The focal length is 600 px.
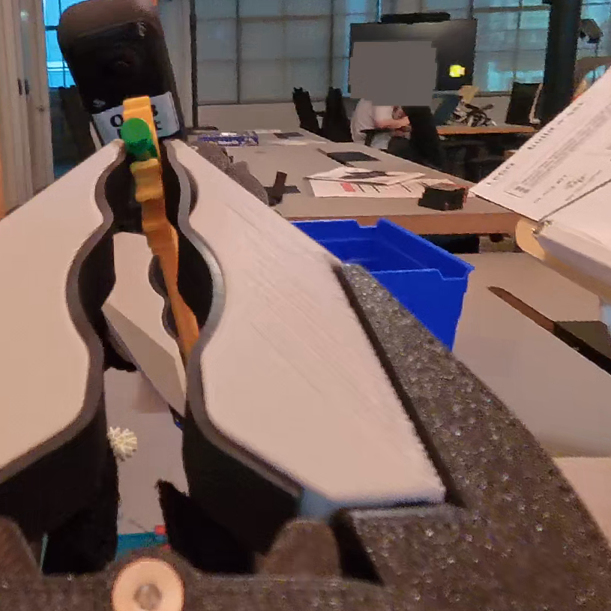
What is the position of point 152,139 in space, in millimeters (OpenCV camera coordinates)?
(-34, -37, 127)

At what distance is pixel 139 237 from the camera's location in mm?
249

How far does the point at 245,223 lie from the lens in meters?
0.104

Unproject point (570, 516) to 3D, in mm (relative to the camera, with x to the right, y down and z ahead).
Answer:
(25, 20, 75)

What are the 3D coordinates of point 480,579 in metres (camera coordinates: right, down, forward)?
(0.015, 0.024, 0.067)

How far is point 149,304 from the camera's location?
0.218 meters

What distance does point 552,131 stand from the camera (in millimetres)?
549

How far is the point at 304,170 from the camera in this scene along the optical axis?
147.8cm

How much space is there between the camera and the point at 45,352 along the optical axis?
2.95 inches

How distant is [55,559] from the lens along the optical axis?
0.313 m

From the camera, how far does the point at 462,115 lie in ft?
15.979

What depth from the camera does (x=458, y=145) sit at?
167.05 inches
